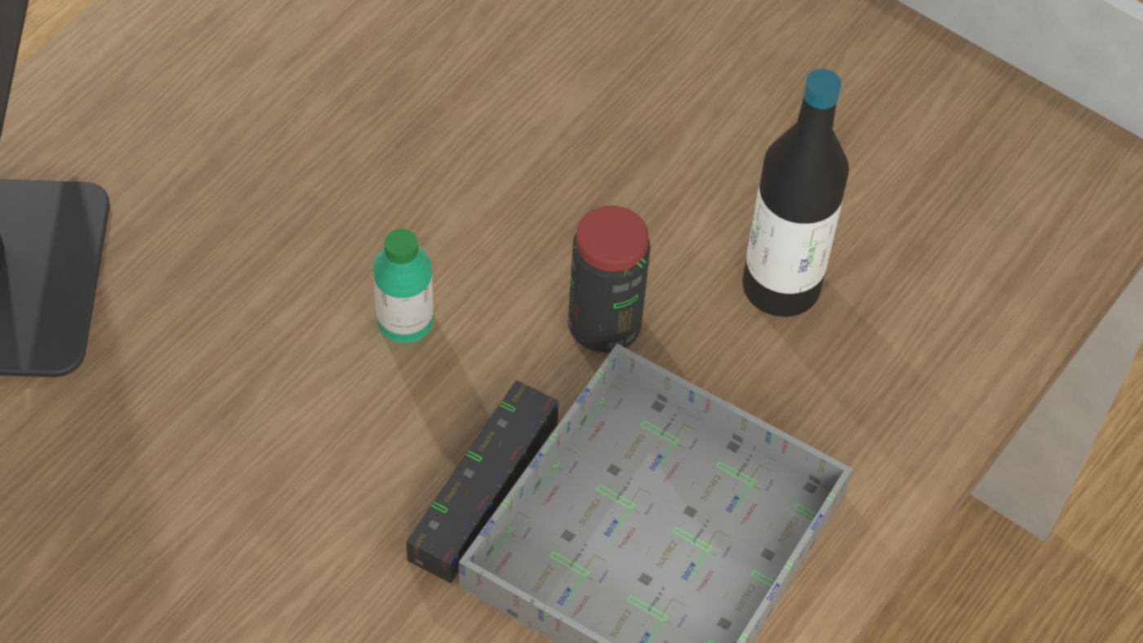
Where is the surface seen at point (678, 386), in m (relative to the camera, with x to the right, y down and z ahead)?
(0.097, 0.059, 1.935)

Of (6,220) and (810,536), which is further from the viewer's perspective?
(6,220)

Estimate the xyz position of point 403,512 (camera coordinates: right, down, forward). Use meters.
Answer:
(-0.149, 0.170, 1.901)

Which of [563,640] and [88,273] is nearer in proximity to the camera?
[563,640]

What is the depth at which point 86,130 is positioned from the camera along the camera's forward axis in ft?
6.968

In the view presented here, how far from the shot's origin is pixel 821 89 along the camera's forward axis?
5.895 ft

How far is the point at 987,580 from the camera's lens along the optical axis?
275.8cm

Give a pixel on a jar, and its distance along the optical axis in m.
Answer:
(608, 278), 1.893 m

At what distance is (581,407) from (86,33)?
2.244 ft

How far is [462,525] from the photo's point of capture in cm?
185.5

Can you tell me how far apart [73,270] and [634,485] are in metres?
0.571

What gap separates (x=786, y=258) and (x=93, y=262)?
2.142ft

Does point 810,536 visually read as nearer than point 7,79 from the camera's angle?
Yes

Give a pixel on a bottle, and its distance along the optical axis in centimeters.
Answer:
(798, 206), 188.5 centimeters

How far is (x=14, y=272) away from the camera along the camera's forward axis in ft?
6.613

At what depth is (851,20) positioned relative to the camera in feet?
7.350

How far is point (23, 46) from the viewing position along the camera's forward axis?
3190 millimetres

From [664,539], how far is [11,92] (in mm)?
811

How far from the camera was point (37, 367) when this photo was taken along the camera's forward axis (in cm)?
195.9
